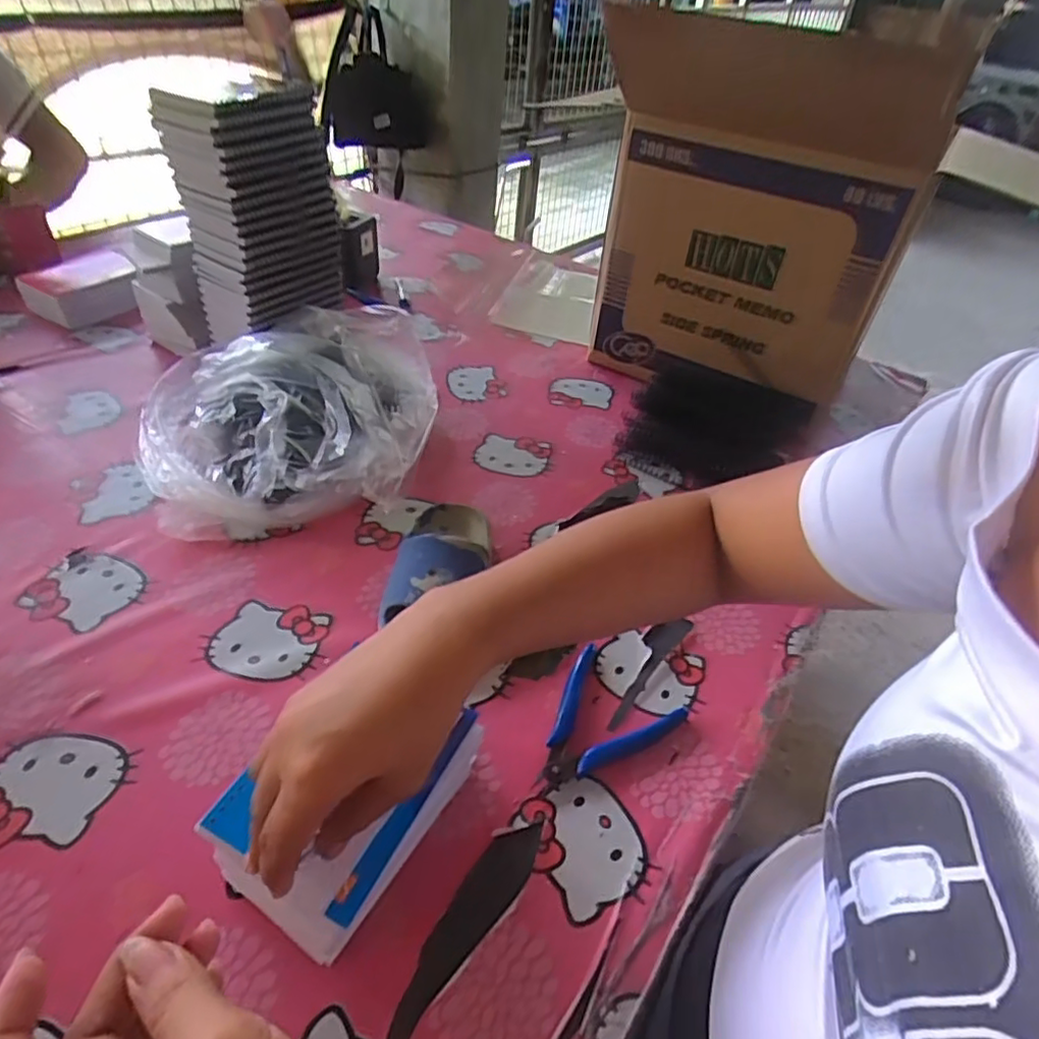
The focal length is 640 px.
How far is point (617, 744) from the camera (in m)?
0.449
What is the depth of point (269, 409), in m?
0.552
